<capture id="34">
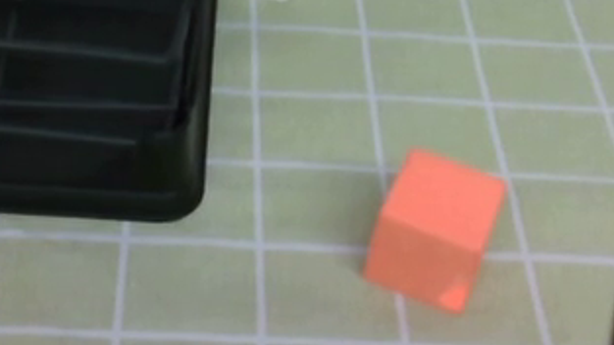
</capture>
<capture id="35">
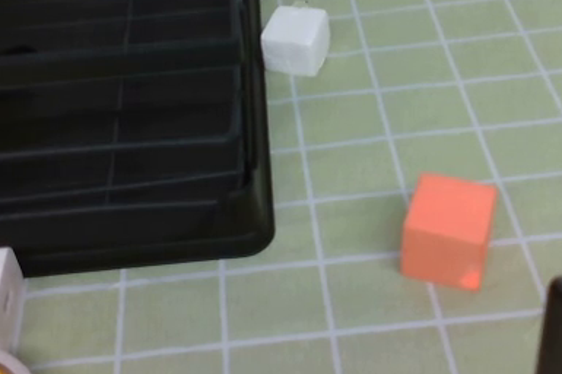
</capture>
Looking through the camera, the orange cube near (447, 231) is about 41.3 cm away.
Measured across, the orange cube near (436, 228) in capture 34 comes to 3.9 cm.
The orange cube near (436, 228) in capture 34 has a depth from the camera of 41.6 cm.
